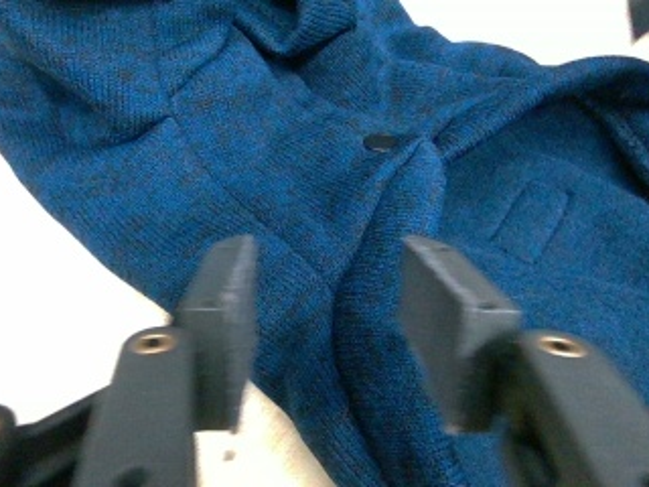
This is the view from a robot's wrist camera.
So how far away from us is point x=280, y=201 in this picture?

Somewhere near 165mm.

Length of the straight line joining point x=272, y=120 and the knit at x=386, y=264?

Around 90mm, point to point.

What is the distance between the camera and point x=272, y=281?

It's about 143mm away.

which one closer to camera, the knit at x=386, y=264 or point x=272, y=120?

It looks like the knit at x=386, y=264 is nearer.

For this photo, is point x=157, y=134 or point x=278, y=453 closer to the camera?

The closer one is point x=278, y=453.

i need the depth for point x=510, y=122

It's 196mm away.

How far does point x=516, y=161 lie from the point of view of this shot?

190mm.

How far from point x=272, y=281 is point x=278, y=453?

Somewhere around 54mm.

